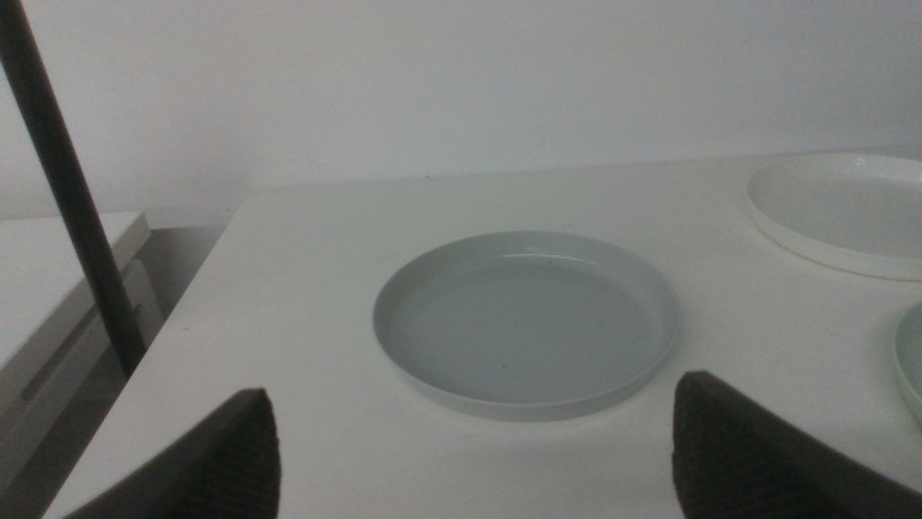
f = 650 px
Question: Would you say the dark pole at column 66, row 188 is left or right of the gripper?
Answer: Left, I think.

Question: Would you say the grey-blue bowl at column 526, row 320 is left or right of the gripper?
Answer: Right, I think.

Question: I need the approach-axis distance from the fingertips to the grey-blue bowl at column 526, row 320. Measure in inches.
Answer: Estimated 10.5 in.

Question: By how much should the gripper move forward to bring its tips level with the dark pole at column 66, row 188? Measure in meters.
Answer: Something like 0.290 m.

